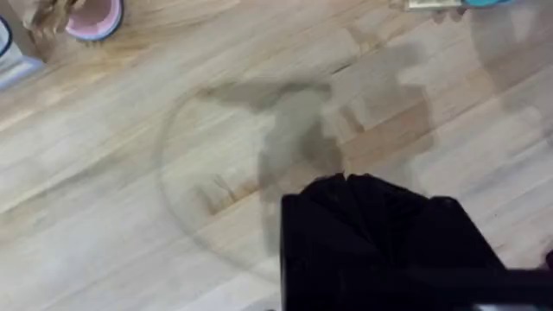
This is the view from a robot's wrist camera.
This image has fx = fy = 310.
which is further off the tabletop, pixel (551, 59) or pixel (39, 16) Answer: The one that's higher is pixel (39, 16).
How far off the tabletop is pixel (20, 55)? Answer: Pixel (20, 55) is 41 millimeters above the tabletop.
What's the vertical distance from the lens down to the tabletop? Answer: The camera is 424 millimeters above the tabletop.
